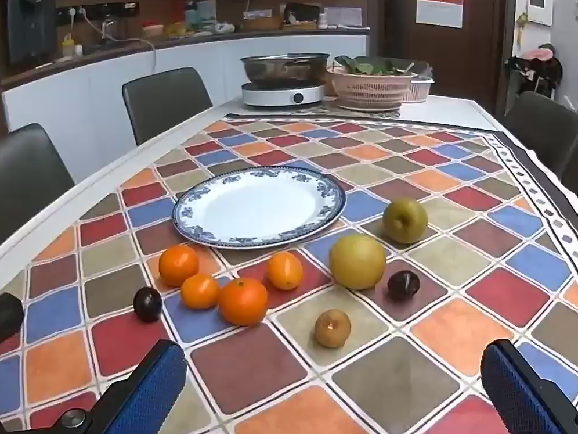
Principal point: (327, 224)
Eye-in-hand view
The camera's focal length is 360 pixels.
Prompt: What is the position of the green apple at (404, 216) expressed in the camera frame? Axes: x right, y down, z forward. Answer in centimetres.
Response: (7.2, -2.0, 36.4)

